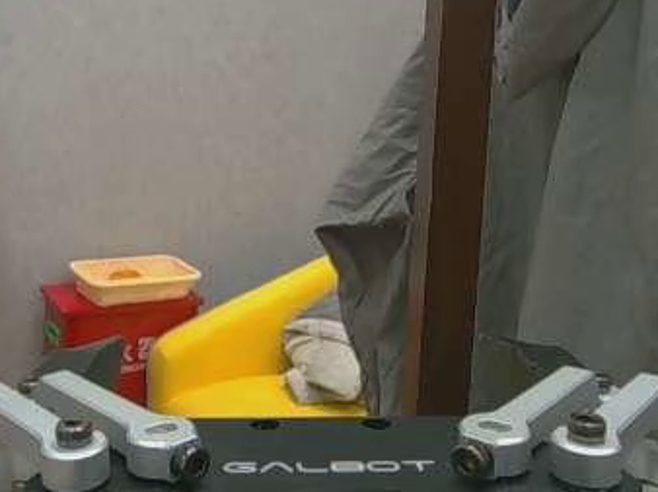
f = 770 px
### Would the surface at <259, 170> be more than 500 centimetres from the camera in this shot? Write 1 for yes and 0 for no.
0

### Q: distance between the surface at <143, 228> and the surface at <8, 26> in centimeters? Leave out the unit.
61

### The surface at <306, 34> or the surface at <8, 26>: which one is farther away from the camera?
surface at <306, 34>

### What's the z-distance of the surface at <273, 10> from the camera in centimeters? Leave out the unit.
210

